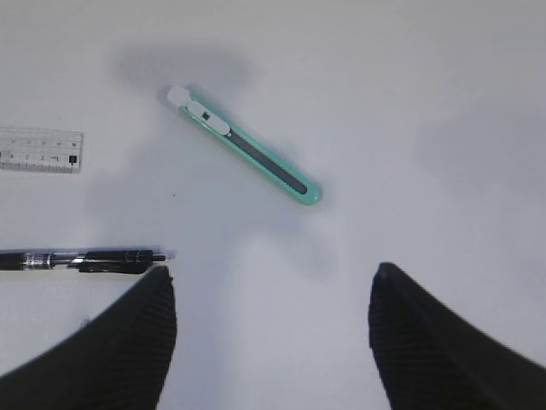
- Tell me the along-axis distance from the gripper's tips to the ruler at <32, 149>. Give it in cm.
- approximately 18.7 centimeters
- left or right to line up w/ the green utility knife at <288, 178>?
- right
- How far forward until the jaws are level with the green utility knife at <288, 178>, in cm?
- approximately 16.7 centimeters
